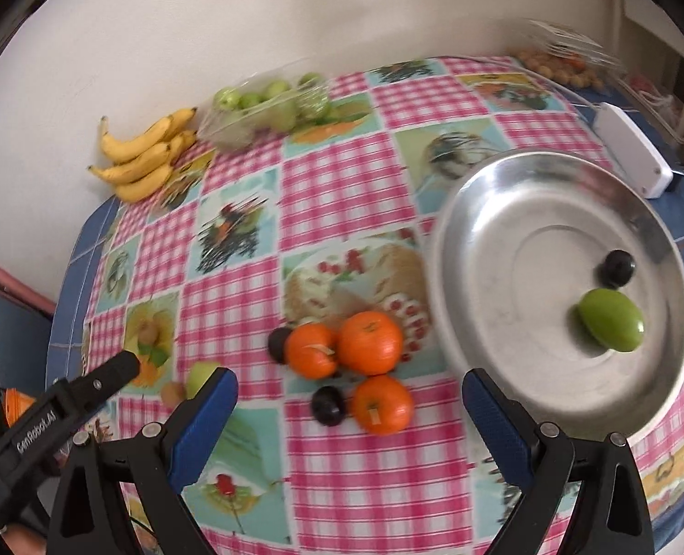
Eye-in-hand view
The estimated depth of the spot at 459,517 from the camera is 11.7 centimetres.
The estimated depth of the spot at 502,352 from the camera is 15.5 centimetres.
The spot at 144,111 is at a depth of 35.0 centimetres.
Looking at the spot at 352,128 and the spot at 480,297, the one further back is the spot at 352,128.
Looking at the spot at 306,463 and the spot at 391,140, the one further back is the spot at 391,140.
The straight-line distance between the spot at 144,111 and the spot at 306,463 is 57.5 centimetres.
